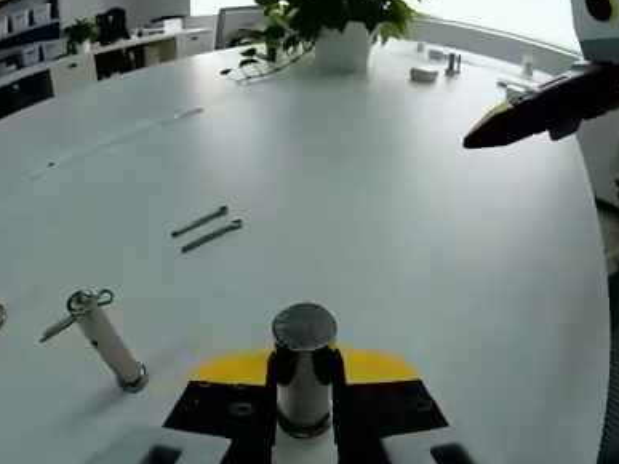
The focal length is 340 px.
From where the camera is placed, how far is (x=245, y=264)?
0.225m

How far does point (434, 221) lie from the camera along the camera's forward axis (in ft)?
0.880

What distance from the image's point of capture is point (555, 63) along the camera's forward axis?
155.4cm

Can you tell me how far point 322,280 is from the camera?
216 millimetres

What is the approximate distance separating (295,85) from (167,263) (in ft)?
1.705

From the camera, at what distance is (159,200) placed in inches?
11.20

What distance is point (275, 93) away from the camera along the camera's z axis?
0.578 metres

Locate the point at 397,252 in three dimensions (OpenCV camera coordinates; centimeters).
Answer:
(6.4, 1.5, 23.9)

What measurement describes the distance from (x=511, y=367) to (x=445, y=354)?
0.042m

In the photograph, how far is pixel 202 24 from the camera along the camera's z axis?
130.08 inches

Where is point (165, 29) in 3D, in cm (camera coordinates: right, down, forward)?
(-153.2, -212.4, 288.7)

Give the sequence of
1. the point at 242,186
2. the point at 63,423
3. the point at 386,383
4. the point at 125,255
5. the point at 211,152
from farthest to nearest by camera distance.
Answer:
1. the point at 211,152
2. the point at 242,186
3. the point at 125,255
4. the point at 63,423
5. the point at 386,383

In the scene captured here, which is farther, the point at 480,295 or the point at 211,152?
the point at 211,152

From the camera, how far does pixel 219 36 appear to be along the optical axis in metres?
1.739

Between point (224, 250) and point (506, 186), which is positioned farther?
point (506, 186)

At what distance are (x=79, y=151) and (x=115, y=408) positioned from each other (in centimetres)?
38.5

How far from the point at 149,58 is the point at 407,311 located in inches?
141.00

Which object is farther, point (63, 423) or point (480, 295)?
point (480, 295)

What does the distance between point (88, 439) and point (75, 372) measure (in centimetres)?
4.4

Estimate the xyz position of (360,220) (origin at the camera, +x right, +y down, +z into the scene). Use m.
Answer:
(0.041, -0.009, 0.269)

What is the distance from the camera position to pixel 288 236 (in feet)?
0.825

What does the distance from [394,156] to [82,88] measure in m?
0.887

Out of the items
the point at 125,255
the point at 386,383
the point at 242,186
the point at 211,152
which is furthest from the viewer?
the point at 211,152
